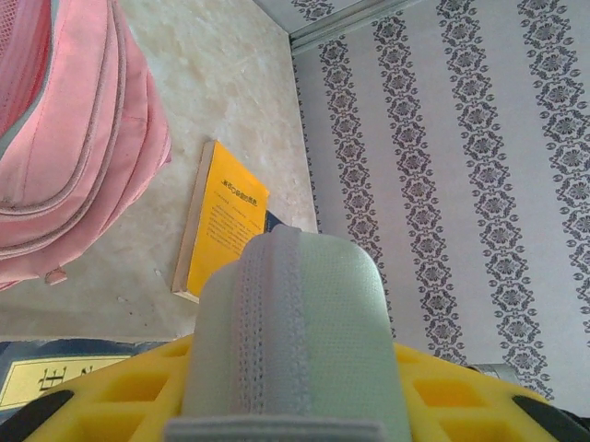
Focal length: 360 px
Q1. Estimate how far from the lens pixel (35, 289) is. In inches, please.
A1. 10.9 in

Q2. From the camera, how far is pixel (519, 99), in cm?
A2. 67.8 cm

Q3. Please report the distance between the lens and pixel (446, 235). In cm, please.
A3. 74.0 cm

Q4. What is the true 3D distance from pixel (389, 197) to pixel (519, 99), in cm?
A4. 30.2 cm

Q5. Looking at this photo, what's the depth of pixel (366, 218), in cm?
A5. 81.8 cm

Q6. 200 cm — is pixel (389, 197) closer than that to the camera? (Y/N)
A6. Y

